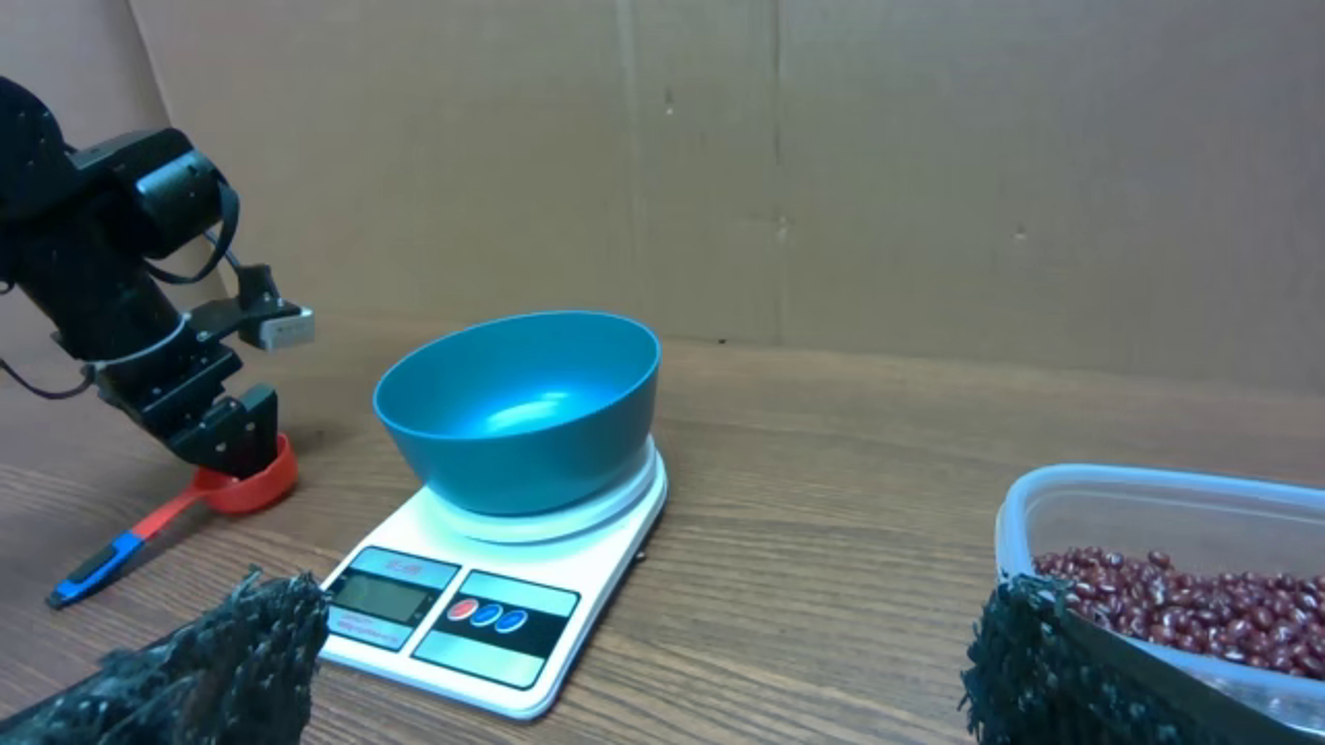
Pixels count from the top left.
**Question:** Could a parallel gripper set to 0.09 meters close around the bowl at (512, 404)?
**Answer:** no

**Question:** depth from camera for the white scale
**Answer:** about 0.346 meters

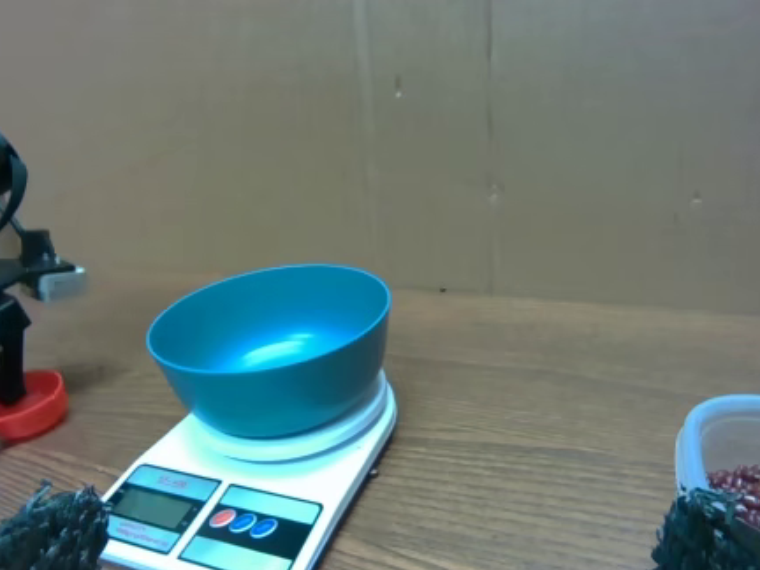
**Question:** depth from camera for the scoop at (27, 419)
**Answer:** about 0.455 meters

